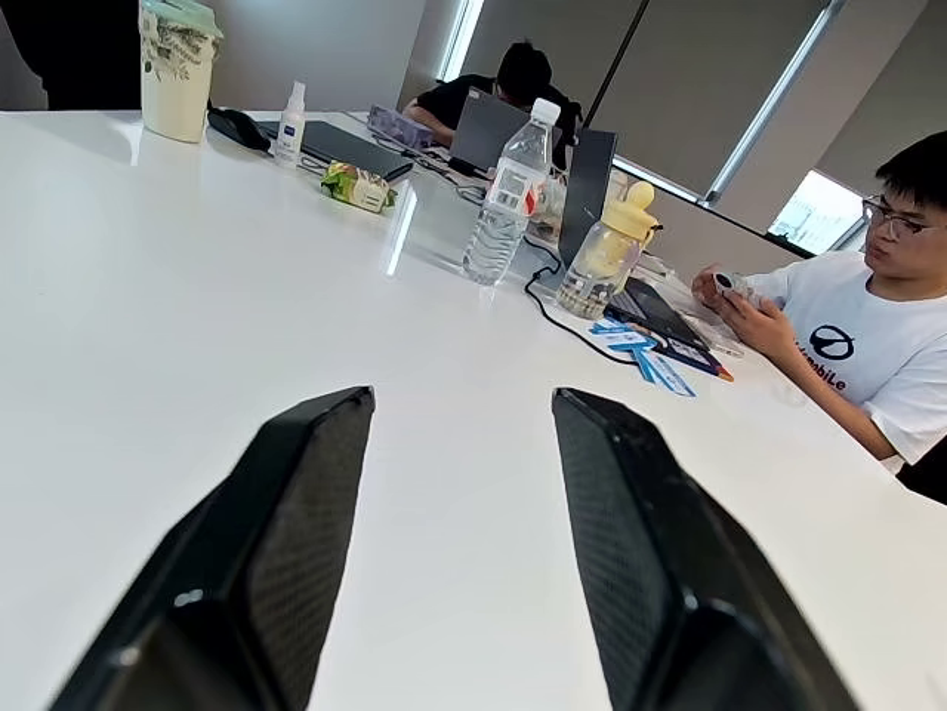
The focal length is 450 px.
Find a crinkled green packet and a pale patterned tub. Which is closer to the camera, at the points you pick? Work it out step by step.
Crinkled green packet: at (357, 187), depth ~ 68.7 cm
Pale patterned tub: at (178, 74), depth ~ 56.3 cm
Depths: 56.3 < 68.7
Closer to the camera: pale patterned tub
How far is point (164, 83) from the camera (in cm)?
56.8
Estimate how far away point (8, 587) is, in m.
0.16
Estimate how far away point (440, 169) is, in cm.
127.4
